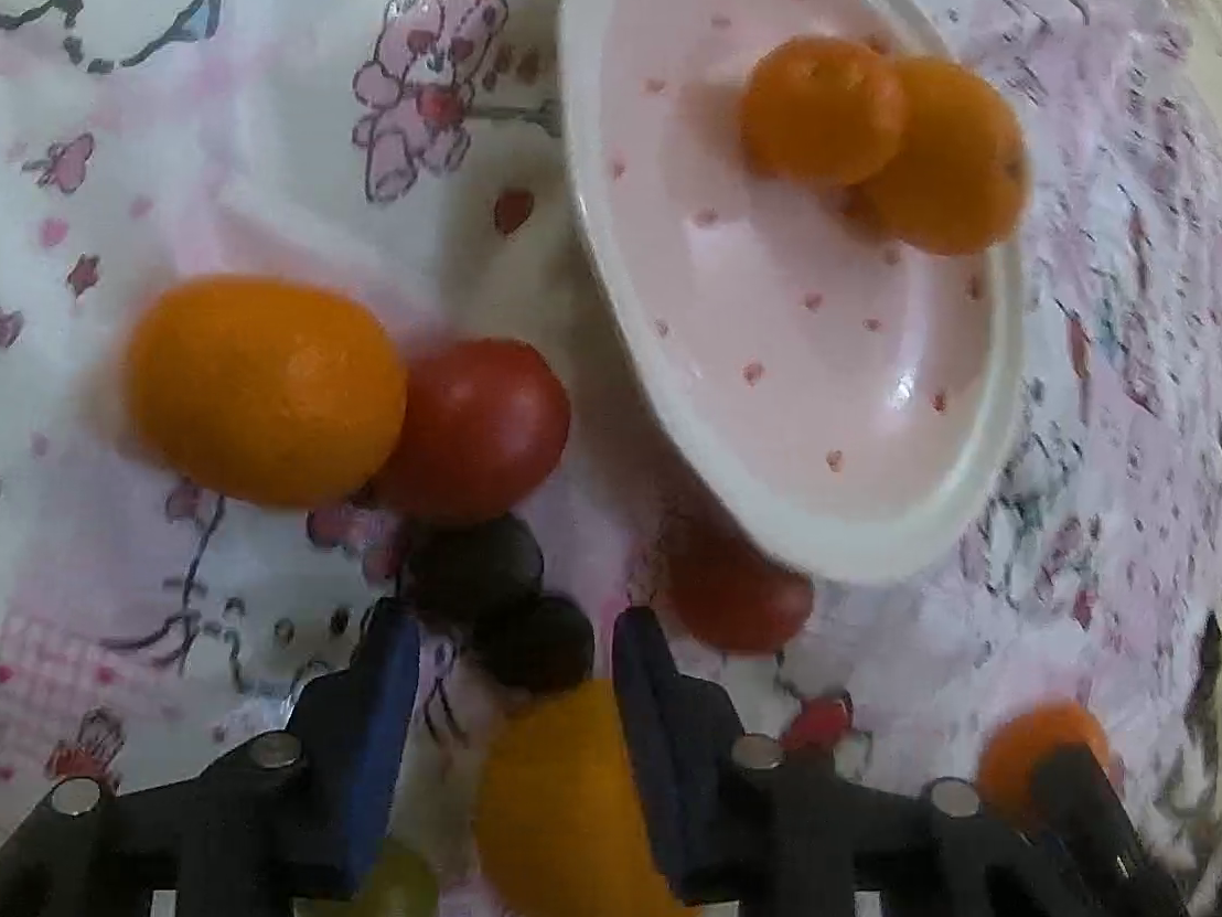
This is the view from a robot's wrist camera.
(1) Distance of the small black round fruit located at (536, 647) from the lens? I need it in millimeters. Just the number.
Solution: 137
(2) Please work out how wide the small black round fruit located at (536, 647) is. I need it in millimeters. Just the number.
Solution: 26
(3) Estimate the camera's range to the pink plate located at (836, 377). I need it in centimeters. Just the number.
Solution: 18.0
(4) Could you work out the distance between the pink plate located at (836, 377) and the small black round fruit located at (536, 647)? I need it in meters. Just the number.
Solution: 0.116
